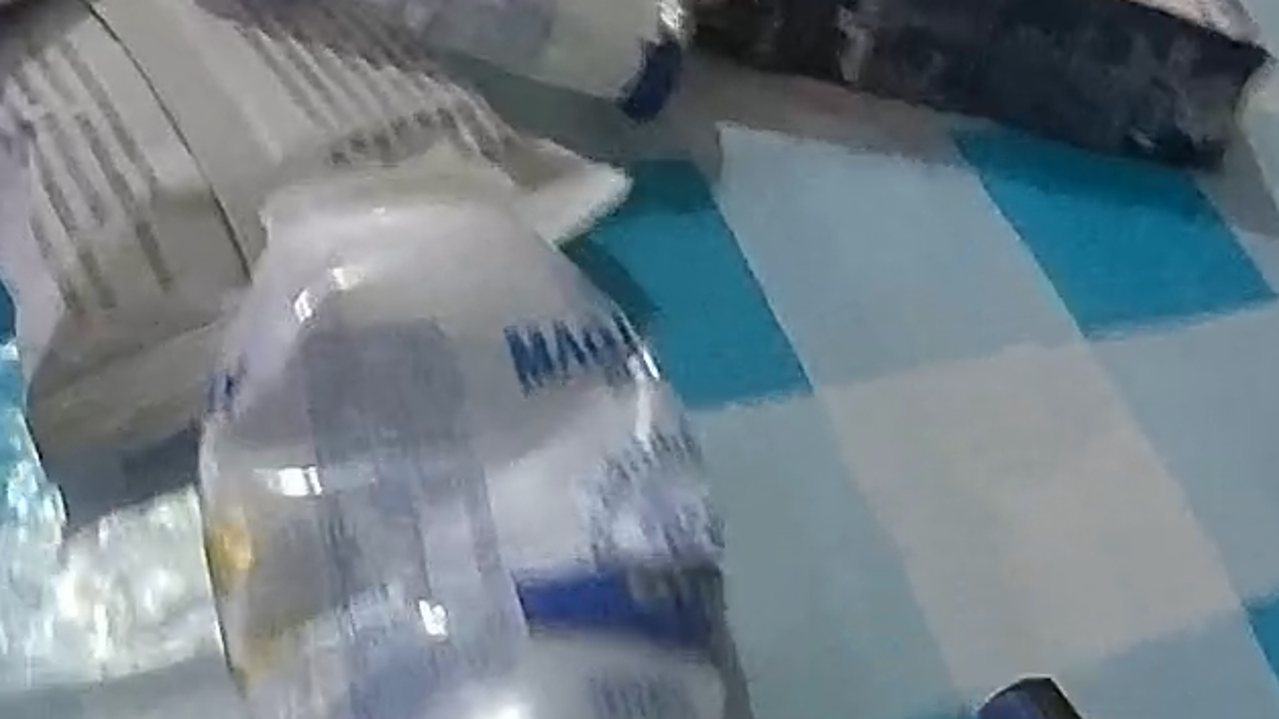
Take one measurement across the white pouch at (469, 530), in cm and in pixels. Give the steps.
Actual size: about 5.9 cm
Opposite edges: (212, 577), (705, 488)
Size in pixels = sqrt((705 - 212)^2 + (577 - 488)^2) = 501 px
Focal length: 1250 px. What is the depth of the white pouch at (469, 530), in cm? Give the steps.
Depth = focal length * actual size / size in pixels = 1250 * 5.9 / 501 = 14.7 cm
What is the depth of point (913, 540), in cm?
17.2
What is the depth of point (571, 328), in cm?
15.5
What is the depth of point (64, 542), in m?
0.16
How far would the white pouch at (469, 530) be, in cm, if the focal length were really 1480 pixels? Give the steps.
Depth = focal length * actual size / size in pixels = 1480 * 5.9 / 501 = 17.4 cm
